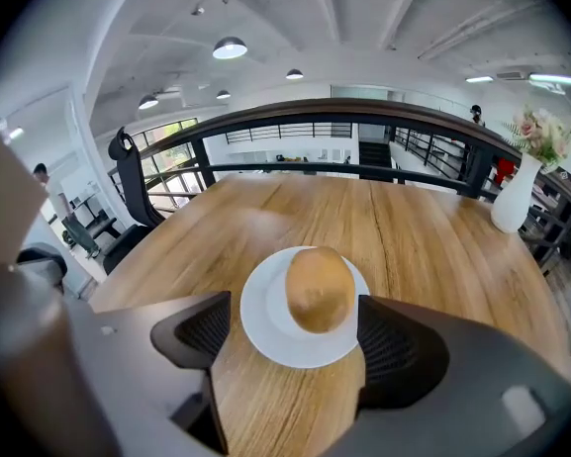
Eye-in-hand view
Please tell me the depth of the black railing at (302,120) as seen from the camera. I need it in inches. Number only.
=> 16.6
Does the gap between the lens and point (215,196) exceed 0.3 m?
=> yes
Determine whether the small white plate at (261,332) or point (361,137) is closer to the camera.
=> small white plate at (261,332)
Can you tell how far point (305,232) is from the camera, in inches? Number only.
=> 10.2
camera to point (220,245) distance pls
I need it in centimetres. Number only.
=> 25.9
